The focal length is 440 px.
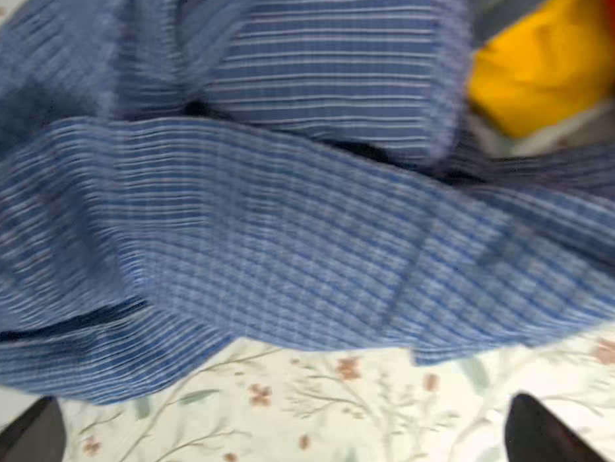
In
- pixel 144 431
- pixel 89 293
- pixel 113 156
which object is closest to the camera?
pixel 113 156

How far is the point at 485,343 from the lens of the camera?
0.626 feet

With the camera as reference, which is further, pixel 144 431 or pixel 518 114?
pixel 144 431

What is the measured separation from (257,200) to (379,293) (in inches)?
2.65

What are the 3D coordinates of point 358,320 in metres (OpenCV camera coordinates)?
(0.023, 0.037, 0.213)

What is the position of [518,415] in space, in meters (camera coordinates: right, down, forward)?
(0.041, 0.033, 0.096)

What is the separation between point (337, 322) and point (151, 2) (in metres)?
0.160

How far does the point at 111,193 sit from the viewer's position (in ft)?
0.680

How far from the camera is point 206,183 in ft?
0.681

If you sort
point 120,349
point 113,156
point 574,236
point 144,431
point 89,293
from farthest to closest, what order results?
point 144,431 → point 120,349 → point 89,293 → point 113,156 → point 574,236

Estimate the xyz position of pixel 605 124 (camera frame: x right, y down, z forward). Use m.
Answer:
(0.157, -0.054, 0.240)

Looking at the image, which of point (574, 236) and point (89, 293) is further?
point (89, 293)

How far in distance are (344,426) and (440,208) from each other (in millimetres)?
155

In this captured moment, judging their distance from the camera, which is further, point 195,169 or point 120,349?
point 120,349

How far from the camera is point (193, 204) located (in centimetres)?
21.3

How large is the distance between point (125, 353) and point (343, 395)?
138mm

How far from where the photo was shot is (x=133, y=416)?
1.014ft

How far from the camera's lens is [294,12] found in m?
0.187

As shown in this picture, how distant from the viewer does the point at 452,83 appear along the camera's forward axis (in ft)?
0.658

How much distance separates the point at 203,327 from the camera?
285 millimetres

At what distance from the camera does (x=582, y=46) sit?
227 millimetres

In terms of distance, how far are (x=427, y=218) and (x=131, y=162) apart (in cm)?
13.3

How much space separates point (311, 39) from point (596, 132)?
16.3 centimetres
